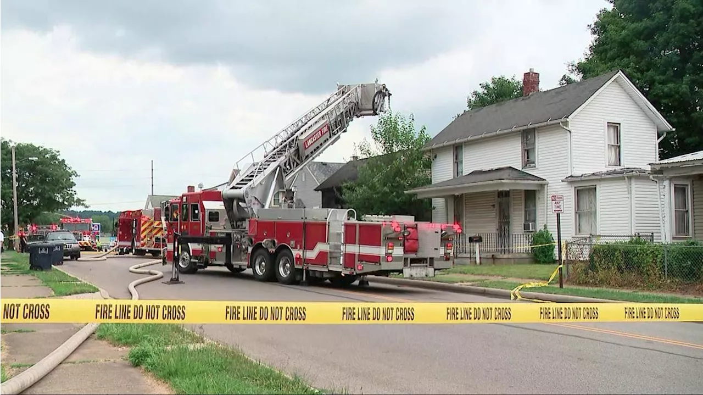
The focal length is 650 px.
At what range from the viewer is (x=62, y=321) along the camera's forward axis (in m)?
5.78

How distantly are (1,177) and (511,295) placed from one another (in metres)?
58.6

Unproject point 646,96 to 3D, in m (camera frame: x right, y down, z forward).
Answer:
(14.36, -4.91, 31.47)

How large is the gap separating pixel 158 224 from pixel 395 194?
1207 centimetres

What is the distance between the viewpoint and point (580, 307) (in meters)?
7.04

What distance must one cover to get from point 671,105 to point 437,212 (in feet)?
40.3

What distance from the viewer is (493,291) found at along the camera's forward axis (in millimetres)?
15492

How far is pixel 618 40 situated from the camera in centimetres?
3241

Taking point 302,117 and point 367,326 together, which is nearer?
point 367,326

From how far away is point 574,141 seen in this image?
2433 centimetres

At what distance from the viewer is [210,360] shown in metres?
6.56

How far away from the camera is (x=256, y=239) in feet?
59.0

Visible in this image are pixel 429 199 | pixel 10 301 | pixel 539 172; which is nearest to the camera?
pixel 10 301

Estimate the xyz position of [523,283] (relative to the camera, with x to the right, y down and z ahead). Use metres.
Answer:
(4.44, 2.23, 16.75)

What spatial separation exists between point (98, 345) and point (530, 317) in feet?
16.8

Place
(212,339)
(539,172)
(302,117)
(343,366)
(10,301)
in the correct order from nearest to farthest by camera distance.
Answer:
1. (10,301)
2. (343,366)
3. (212,339)
4. (302,117)
5. (539,172)

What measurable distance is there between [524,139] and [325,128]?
9.46m

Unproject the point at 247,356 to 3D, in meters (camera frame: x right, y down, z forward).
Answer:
(-1.20, 1.85, 7.52)

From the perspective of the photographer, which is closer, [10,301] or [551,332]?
[10,301]

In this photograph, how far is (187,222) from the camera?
68.3ft

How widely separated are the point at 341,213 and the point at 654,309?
939 cm

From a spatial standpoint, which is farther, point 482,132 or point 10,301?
point 482,132

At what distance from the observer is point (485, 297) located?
1503cm
